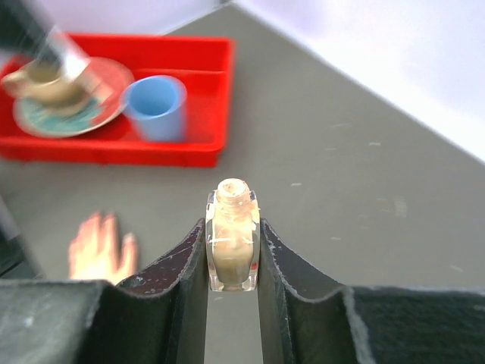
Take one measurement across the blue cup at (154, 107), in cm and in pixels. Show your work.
Real size ≈ 10.3 cm
Endpoints: (154, 76), (154, 141)
Size in pixels = 141 − 76 = 65 px
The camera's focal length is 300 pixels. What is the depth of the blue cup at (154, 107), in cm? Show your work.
Distance = focal length × real size / size in pixels = 300 × 10.3 / 65 = 47.5 cm
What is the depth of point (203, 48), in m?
0.620
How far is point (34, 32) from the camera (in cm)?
19.3
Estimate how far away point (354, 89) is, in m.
0.654
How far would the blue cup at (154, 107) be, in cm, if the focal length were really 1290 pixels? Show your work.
Distance = focal length × real size / size in pixels = 1290 × 10.3 / 65 = 204.4 cm
